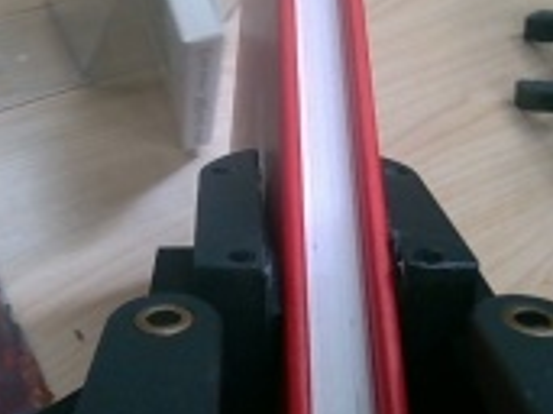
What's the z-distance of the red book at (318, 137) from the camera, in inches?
Approximately 3.6 inches.

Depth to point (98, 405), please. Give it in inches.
The camera is 2.4 inches from point (98, 405).

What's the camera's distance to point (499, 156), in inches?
The camera is 18.7 inches from point (499, 156).

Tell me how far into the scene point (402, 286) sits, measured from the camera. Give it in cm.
Its depth is about 8.1 centimeters.

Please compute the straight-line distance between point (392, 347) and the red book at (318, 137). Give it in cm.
It's about 2.9 centimeters.

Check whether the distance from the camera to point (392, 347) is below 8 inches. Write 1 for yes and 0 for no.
1

